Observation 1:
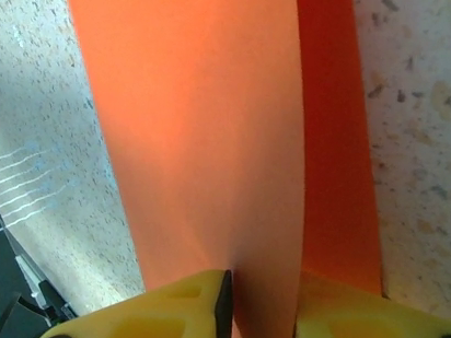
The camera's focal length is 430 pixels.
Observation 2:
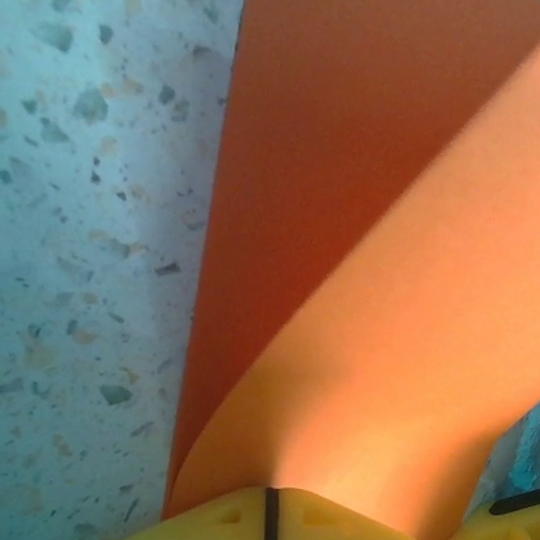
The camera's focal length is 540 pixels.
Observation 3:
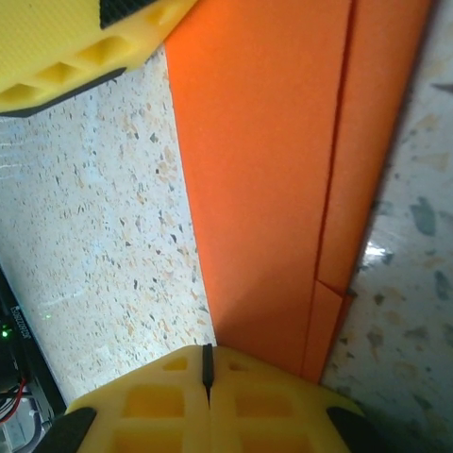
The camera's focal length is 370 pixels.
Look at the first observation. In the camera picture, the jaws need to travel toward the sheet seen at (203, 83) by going up.
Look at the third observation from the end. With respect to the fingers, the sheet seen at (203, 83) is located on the left.
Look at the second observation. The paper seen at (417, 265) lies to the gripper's right.
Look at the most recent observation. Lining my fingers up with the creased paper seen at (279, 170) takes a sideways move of 1 cm right.
